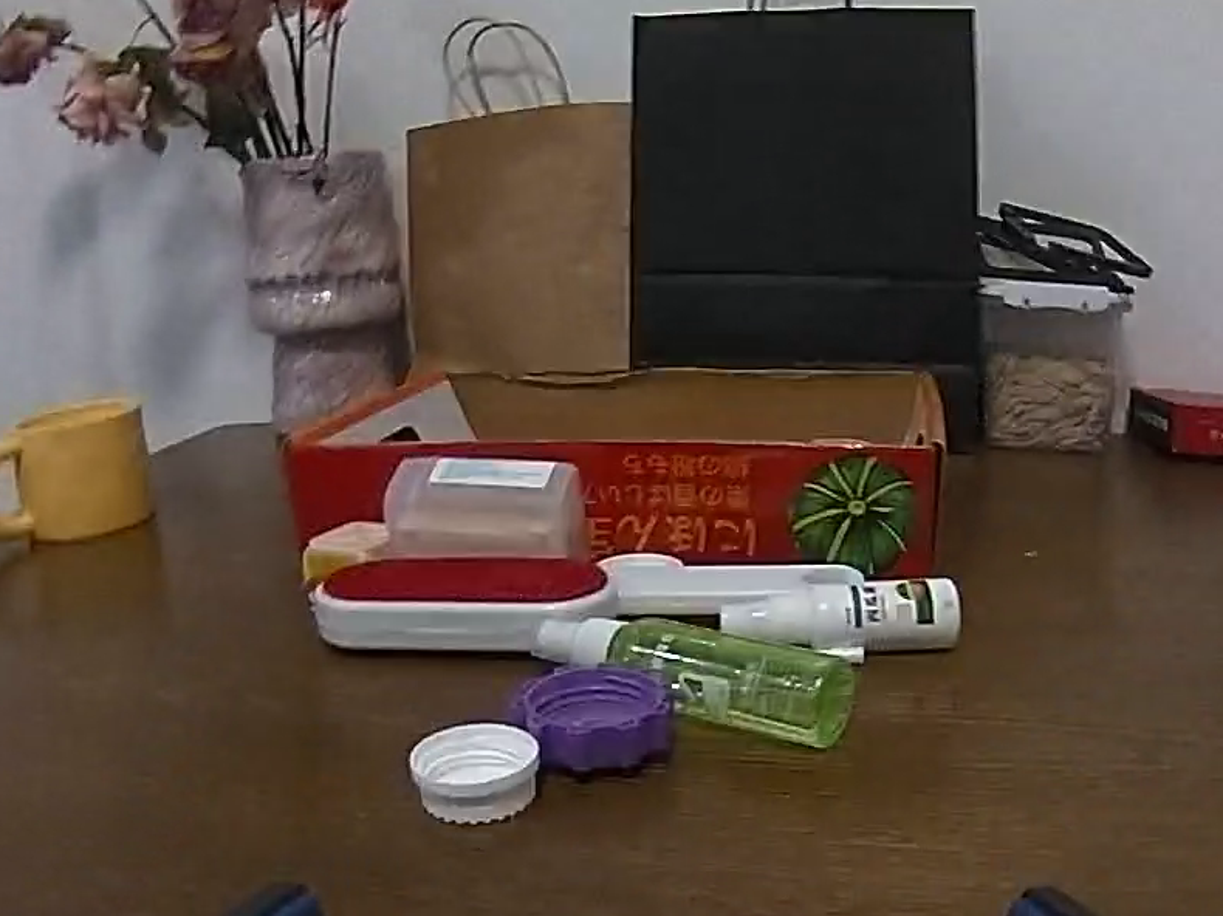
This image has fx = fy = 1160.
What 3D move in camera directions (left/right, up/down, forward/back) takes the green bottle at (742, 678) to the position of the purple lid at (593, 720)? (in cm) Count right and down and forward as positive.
-5.0, 1.3, -1.8
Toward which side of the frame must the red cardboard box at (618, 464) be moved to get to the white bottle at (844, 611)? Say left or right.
right
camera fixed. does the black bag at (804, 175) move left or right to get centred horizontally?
left
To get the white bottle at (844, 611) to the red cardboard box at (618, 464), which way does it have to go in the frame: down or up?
up
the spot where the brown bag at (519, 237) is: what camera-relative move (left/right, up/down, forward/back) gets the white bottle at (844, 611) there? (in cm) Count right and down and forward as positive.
-18.9, -30.5, 42.2
